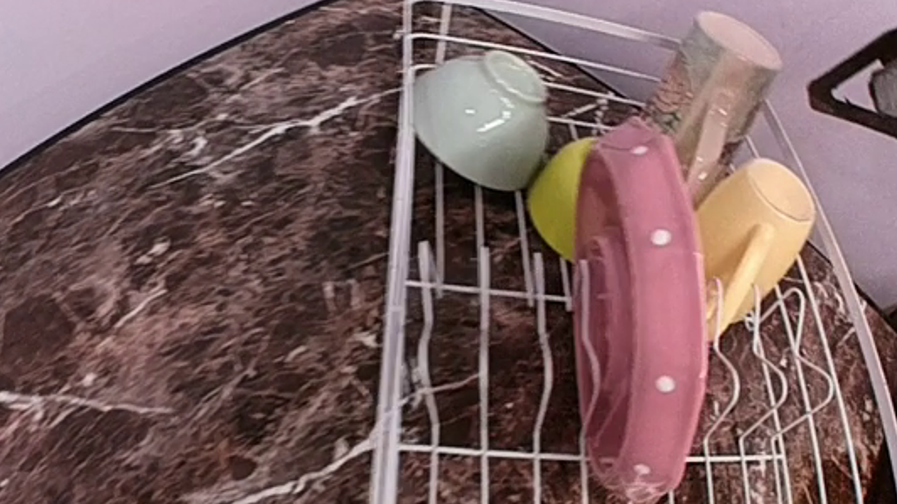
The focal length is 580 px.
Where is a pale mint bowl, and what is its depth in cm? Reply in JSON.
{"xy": [478, 105], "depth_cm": 37.4}
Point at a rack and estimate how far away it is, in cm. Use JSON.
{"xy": [486, 493], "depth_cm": 31.6}
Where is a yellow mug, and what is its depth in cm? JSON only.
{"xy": [756, 221], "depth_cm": 29.7}
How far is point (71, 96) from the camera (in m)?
0.46
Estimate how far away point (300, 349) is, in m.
0.36
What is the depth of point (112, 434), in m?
0.32
